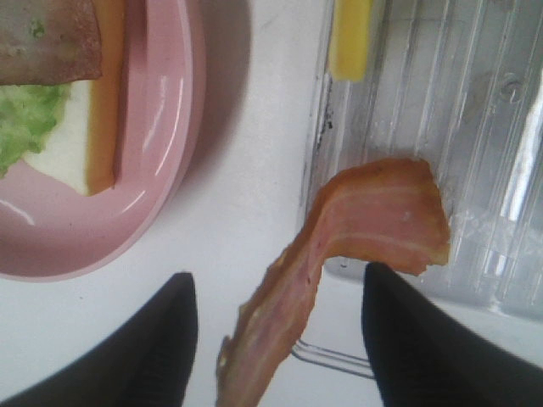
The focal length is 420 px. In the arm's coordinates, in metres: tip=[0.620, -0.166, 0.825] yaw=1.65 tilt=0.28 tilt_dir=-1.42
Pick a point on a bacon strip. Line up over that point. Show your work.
Bacon strip: at (373, 229)
Going straight down, the gripper lands at: (272, 298)
Error right in the image ≈ 0.026 m
Error up in the image ≈ -0.005 m, after correcting for the viewing angle (in raw pixels, the point is above the landing spot)
Image right, in the arm's axes = (cos(yaw), sin(yaw)) = (cos(1.65), sin(1.65)) = (-0.079, 0.997)
Image up, in the arm's axes = (-sin(yaw), cos(yaw)) = (-0.997, -0.079)
Move = error right × image right + error up × image up = 0.026 × (-0.079, 0.997) + (-0.005) × (-0.997, -0.079) = (0.003, 0.026) m
Goal = tip + move = (0.620, -0.166) + (0.003, 0.026) = (0.623, -0.140) m
Distance to move = √(0.003² + 0.026²) = 0.026 m
Lined up to begin with (within 0.02 m)? 0.026 ≥ 0.02, so no
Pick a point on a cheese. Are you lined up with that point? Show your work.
Cheese: at (350, 37)
Going straight down, the gripper lands at: (272, 298)
Error right in the image ≈ 0.017 m
Error up in the image ≈ 0.071 m
Image right, in the arm's axes = (cos(yaw), sin(yaw)) = (cos(1.65), sin(1.65)) = (-0.079, 0.997)
Image up, in the arm's axes = (-sin(yaw), cos(yaw)) = (-0.997, -0.079)
Move = error right × image right + error up × image up = 0.017 × (-0.079, 0.997) + 0.071 × (-0.997, -0.079) = (-0.072, 0.011) m
Goal = tip + move = (0.620, -0.166) + (-0.072, 0.011) = (0.548, -0.155) m
Distance to move = √((-0.072)² + 0.011²) = 0.073 m
Lined up (within 0.02 m)? 0.073 ≥ 0.02, so no
